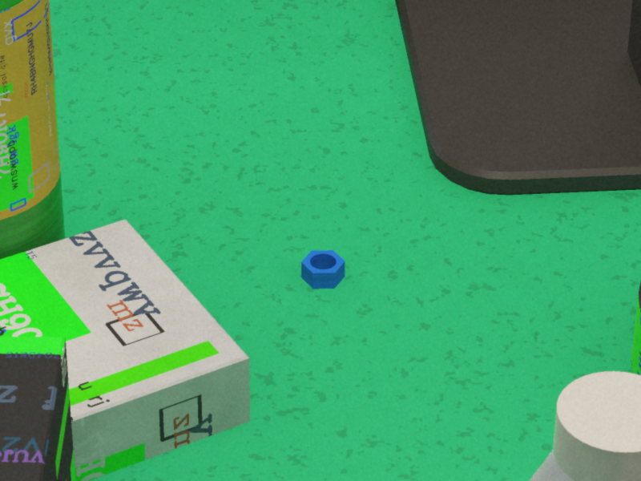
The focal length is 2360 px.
Input: How far away does the nut located at (323,269) sit from the point where this was shot (inches)? Tell me briefly.
Output: Looks like 31.1 inches.
Input: How far away does point (494,22) sit from the point where this was shot (inches)? Tell me briefly.
Output: Looks like 36.1 inches.
Input: How far away does point (362,98) sit from the point where this was shot (inches)? Tell me briefly.
Output: Looks like 35.0 inches.
Input: How far away does point (180,381) sit from the point where this was shot (inches)? Tell me briefly.
Output: Looks like 28.0 inches.
Input: How far away does point (437,103) sit from the point where this was shot (inches)? Tell me briefly.
Output: Looks like 34.2 inches.
